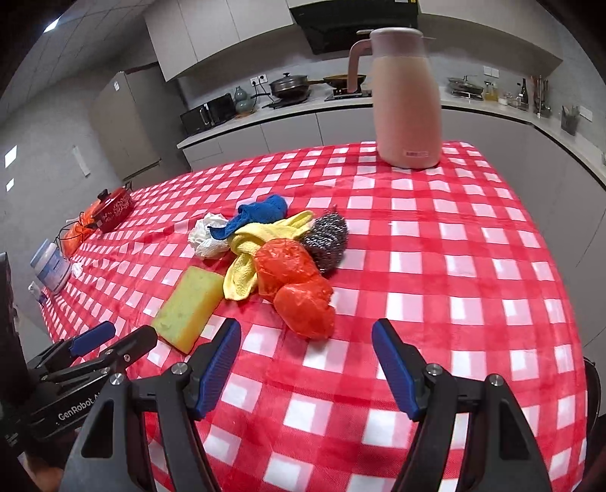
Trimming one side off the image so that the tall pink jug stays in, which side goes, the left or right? left
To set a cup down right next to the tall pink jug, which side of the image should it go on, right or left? right
